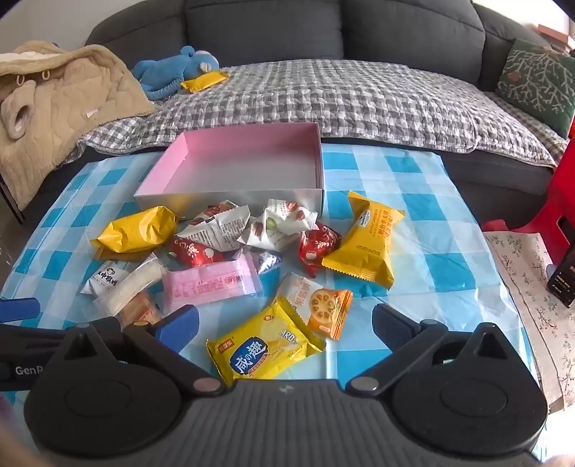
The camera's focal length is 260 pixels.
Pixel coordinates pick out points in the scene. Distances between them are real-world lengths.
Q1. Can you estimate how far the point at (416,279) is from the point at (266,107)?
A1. 409 mm.

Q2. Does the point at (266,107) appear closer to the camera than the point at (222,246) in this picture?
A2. No.

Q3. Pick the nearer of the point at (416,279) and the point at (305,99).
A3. The point at (416,279).

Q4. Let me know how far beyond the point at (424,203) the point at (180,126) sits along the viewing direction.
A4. 148 mm.

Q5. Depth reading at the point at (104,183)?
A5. 442 mm.

